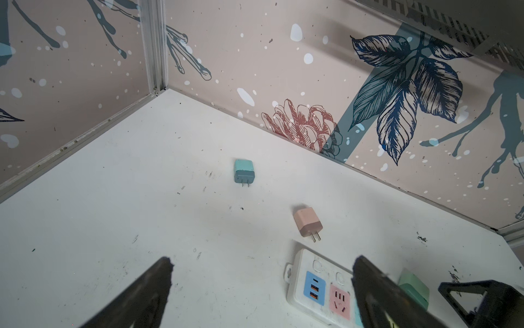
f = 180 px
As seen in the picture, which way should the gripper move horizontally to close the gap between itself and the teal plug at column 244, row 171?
left
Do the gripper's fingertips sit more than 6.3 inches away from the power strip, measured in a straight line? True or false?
True
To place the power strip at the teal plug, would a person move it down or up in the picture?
up
